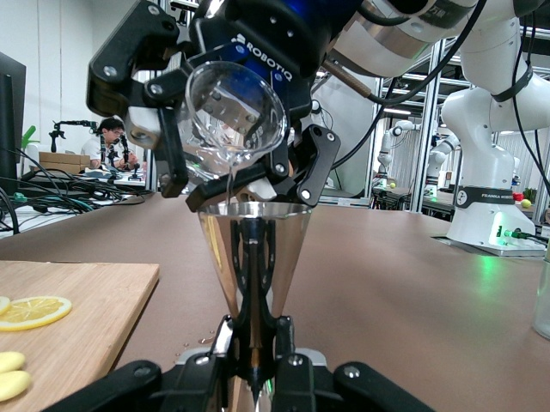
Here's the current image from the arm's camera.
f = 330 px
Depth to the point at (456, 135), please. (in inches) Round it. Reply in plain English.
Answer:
Looks like 33 inches.
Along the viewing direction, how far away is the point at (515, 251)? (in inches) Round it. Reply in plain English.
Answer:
Somewhere near 30 inches.
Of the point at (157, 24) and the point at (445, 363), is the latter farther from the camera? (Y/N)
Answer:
Y
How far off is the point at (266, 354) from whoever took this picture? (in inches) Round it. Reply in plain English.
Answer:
Around 5 inches.
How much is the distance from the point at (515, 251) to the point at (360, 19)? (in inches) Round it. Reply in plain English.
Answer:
Estimated: 29 inches.
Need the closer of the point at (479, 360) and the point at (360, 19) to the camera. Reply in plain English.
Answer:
The closer one is the point at (360, 19).
